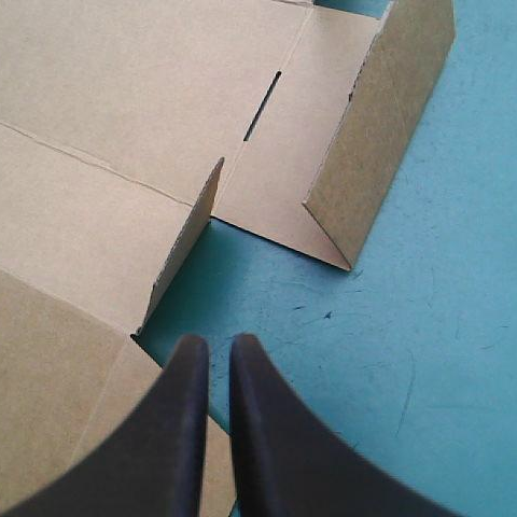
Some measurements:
In a left-right flipped copy of this image, is the gripper to the right or left of the narrow slit located at column 277, row 75?
Options: left | right
right
Which way should a virtual pan shift the view, left or right, so that the box located at column 61, row 144 drifts toward the edge?
Options: right | left
right
